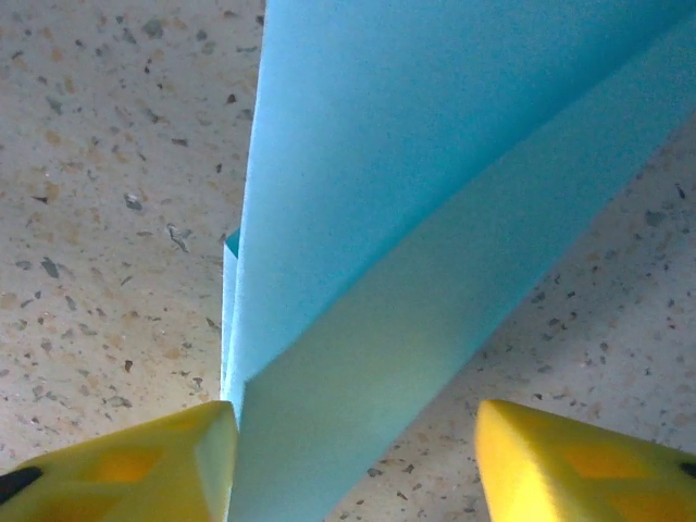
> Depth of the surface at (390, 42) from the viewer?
About 7.3 centimeters.
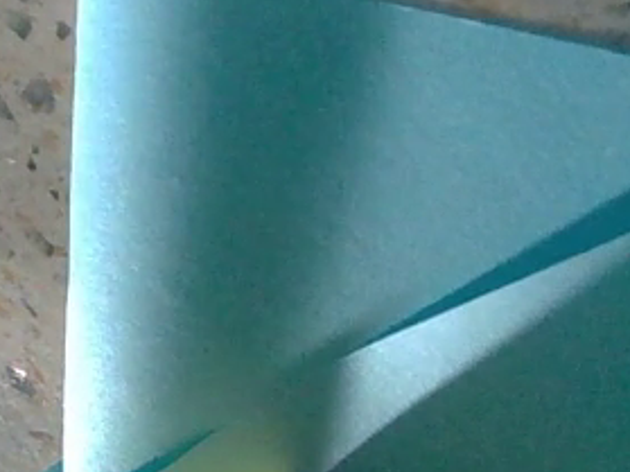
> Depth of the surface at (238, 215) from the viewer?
About 7.9 centimeters.
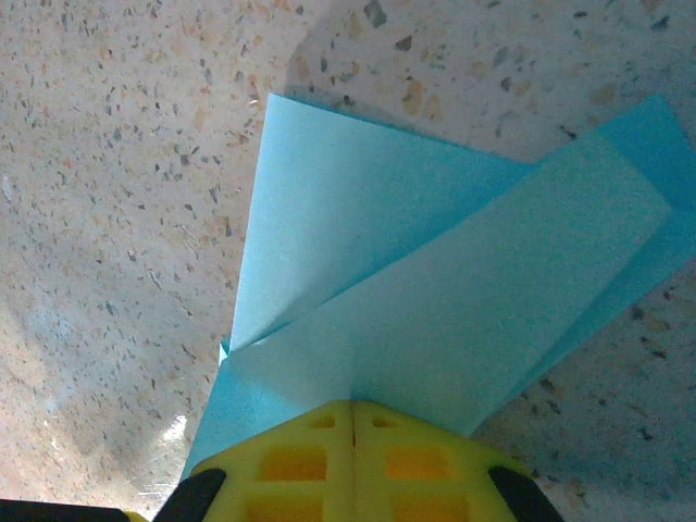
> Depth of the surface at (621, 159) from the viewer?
About 5.7 centimeters.
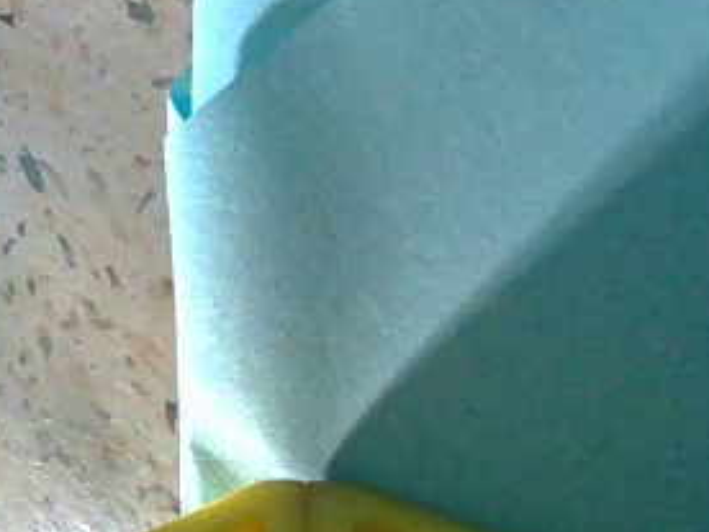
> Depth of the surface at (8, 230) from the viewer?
About 11.1 centimeters.
